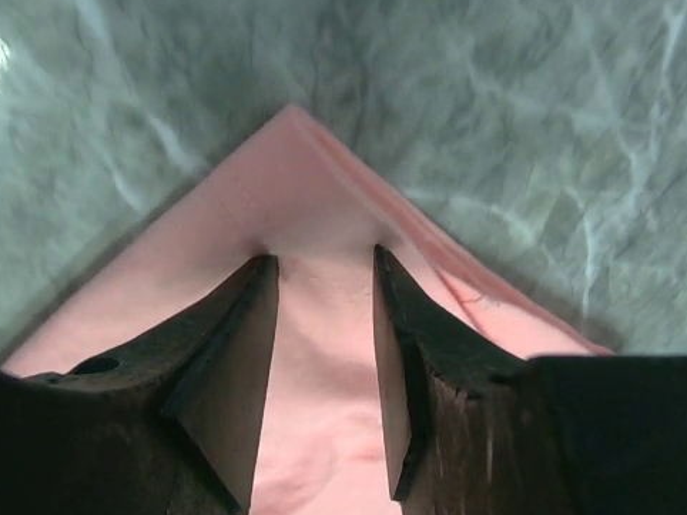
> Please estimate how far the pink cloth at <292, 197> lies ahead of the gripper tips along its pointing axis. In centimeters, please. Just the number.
1.1
